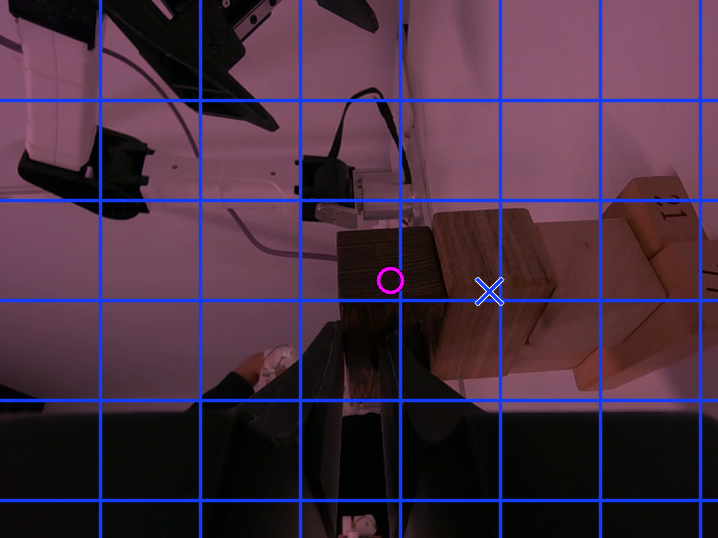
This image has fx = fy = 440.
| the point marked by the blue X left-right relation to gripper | right |
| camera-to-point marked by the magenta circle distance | 12.3 centimetres |
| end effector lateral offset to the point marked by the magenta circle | right 0.9 centimetres |
